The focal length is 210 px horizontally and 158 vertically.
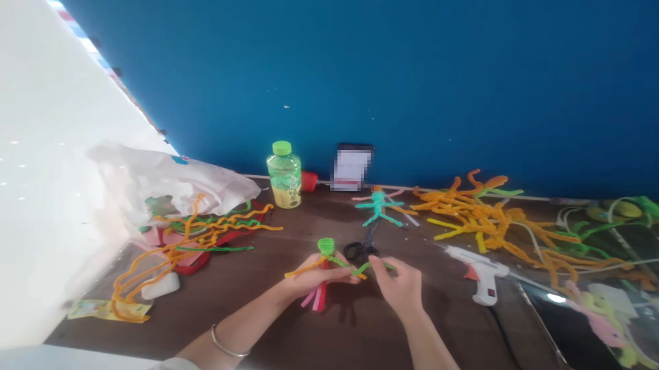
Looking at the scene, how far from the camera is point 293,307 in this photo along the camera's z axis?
0.329m

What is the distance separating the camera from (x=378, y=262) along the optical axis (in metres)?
0.319

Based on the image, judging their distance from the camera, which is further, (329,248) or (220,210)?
(220,210)

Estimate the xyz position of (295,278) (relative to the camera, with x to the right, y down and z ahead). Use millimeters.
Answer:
(-53, 190, 301)

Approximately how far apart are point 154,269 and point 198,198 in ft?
0.623

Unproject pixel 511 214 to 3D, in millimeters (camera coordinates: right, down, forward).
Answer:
(414, 94, 530)

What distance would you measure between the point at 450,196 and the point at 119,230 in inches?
27.68

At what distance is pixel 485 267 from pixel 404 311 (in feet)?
0.709

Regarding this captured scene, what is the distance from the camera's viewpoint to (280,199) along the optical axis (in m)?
0.457

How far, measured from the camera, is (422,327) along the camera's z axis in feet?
0.894

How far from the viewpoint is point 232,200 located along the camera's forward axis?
1.474 ft

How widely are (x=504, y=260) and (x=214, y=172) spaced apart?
2.091 ft

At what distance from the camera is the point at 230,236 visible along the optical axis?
0.406 meters

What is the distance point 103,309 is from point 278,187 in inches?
15.63

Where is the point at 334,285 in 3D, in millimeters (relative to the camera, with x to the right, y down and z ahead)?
(8, 241, 359)

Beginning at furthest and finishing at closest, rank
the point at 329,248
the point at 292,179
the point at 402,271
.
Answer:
the point at 292,179
the point at 329,248
the point at 402,271

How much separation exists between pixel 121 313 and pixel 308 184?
1.487 feet

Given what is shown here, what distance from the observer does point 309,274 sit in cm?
30.5

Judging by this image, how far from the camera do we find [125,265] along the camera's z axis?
336 mm

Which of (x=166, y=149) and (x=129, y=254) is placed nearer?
(x=129, y=254)

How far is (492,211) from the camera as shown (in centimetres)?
49.9

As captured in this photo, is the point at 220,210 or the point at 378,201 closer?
the point at 220,210

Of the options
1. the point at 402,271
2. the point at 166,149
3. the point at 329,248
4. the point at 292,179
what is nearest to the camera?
the point at 402,271
